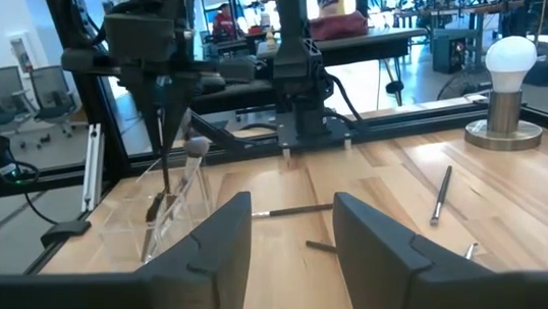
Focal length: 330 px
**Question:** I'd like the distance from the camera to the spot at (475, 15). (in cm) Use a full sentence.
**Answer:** From the viewpoint of this photo, the spot at (475, 15) is 400.9 centimetres away.

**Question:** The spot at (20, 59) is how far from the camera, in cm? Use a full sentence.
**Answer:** The range from the camera to the spot at (20, 59) is 374.8 centimetres.

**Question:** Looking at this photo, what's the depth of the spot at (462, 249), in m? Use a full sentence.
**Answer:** The distance between the lens and the spot at (462, 249) is 0.314 metres.

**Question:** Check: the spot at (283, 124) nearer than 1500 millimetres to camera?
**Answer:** yes

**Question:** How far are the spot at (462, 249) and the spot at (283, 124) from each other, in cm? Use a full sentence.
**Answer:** The estimated distance from the spot at (283, 124) to the spot at (462, 249) is 41.0 centimetres.

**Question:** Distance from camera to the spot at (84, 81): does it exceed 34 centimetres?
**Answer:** yes

